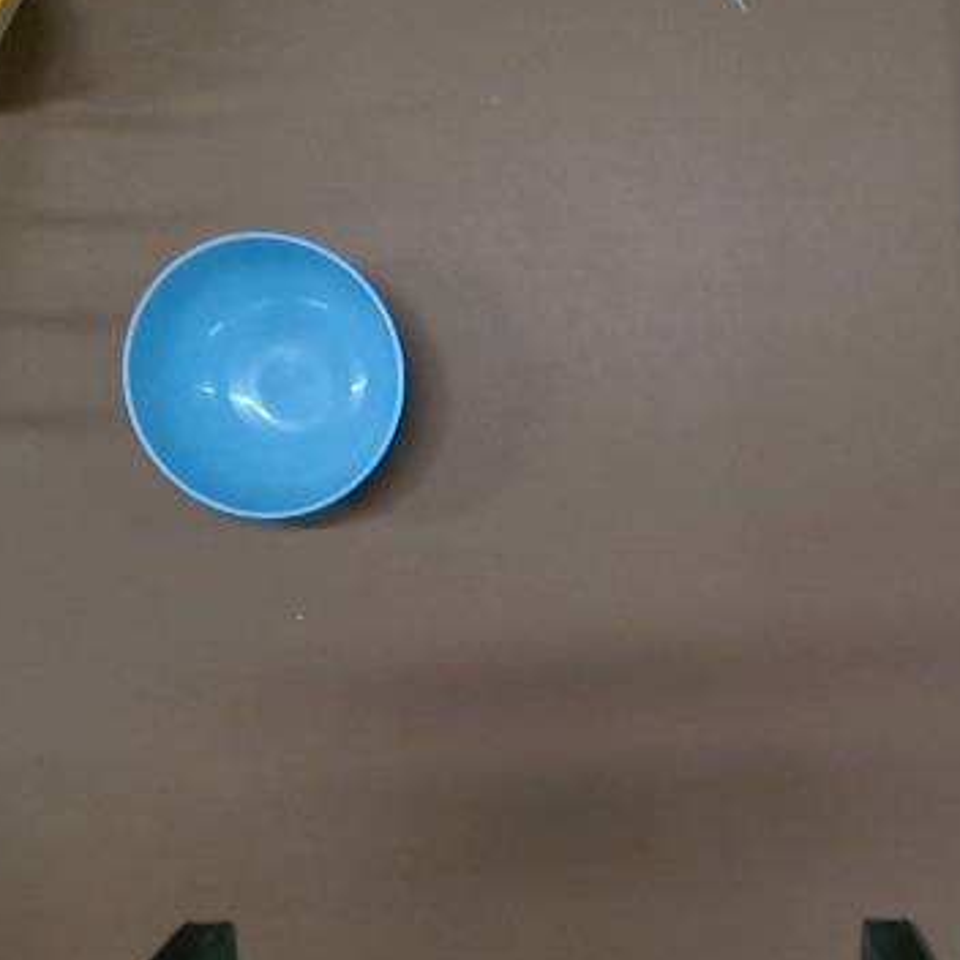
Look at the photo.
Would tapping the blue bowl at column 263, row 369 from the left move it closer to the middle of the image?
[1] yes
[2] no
[1] yes
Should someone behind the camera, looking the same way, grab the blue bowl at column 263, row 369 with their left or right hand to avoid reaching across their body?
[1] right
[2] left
[2] left
